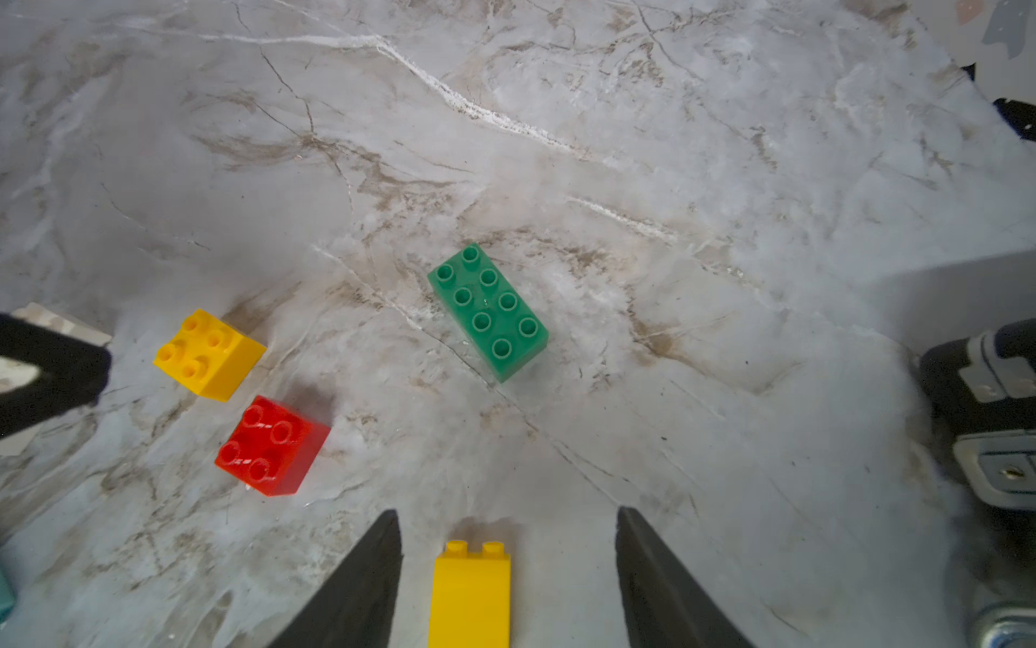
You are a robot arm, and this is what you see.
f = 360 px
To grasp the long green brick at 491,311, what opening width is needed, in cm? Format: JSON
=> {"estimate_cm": 3.1}
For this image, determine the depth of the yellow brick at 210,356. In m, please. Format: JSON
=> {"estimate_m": 0.179}
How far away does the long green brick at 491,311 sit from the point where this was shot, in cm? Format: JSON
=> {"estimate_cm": 18.2}
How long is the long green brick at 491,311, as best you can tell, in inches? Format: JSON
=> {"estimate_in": 2.6}
